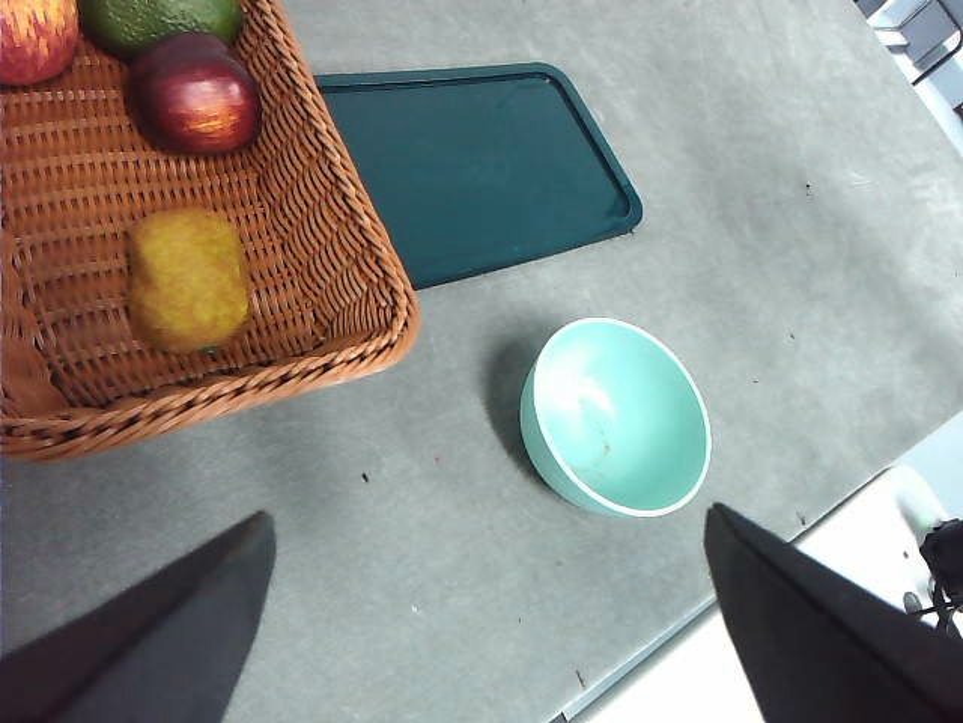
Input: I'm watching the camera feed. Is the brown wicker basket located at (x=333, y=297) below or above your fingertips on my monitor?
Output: Above
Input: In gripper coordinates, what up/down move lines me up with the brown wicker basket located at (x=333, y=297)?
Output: Down by 26 millimetres
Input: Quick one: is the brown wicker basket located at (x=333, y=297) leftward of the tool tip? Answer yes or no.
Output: Yes
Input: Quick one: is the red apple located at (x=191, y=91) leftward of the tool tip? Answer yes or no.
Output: Yes
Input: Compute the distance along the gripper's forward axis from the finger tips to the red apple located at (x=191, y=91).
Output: Around 265 millimetres
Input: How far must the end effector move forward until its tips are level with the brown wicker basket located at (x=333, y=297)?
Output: Around 256 millimetres
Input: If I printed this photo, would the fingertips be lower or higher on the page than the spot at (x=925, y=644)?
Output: Higher
